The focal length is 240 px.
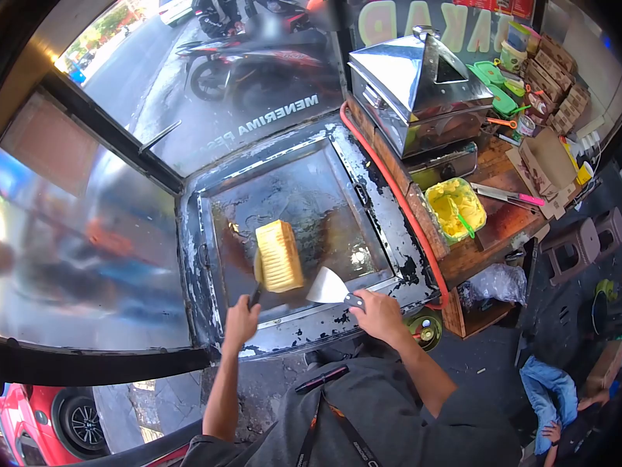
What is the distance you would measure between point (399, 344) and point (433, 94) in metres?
0.501

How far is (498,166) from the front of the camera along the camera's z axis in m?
0.611

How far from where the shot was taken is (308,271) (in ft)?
2.143

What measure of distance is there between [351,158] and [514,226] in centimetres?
57.3

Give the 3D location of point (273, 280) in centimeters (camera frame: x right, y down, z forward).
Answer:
(-9.1, 11.7, 58.4)

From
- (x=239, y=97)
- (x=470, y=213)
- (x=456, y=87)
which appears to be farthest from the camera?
(x=239, y=97)

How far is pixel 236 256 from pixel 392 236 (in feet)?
1.536

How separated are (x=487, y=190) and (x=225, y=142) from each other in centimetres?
88.9

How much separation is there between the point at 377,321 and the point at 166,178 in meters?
0.825

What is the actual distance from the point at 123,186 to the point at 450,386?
1181 mm

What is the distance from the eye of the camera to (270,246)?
61.9 cm

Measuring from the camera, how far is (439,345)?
1.177m

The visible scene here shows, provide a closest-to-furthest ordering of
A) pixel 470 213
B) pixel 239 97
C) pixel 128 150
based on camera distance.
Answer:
pixel 470 213
pixel 128 150
pixel 239 97

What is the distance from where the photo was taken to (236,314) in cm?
46.3

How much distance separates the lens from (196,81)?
2.096 m

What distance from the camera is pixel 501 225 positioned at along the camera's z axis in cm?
53.8

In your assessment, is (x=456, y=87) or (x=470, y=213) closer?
(x=456, y=87)

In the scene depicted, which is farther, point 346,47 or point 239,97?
point 239,97

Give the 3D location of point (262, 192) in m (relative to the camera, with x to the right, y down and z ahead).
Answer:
(-0.160, -0.135, 0.774)

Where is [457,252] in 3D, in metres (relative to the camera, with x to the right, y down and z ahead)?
(0.396, 0.054, 0.557)

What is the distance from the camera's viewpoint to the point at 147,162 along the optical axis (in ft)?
2.115

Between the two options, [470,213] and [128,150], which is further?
[128,150]

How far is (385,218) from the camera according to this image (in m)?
0.645
